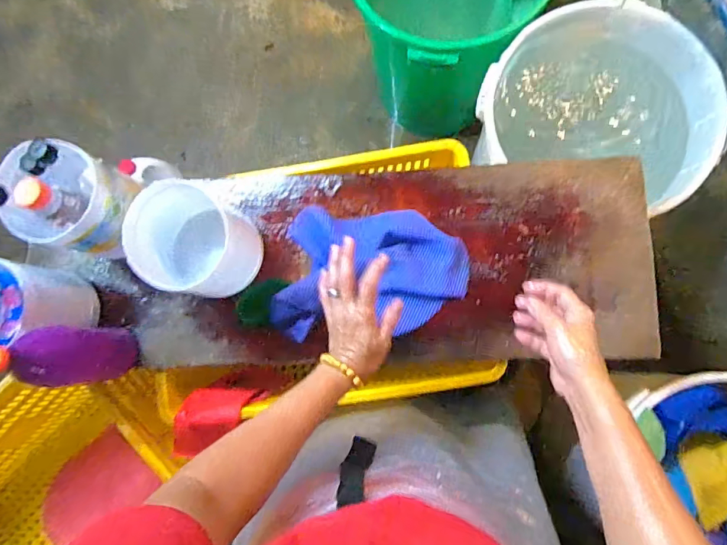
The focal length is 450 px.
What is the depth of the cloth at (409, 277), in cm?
71.9
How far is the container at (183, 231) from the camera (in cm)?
69.6
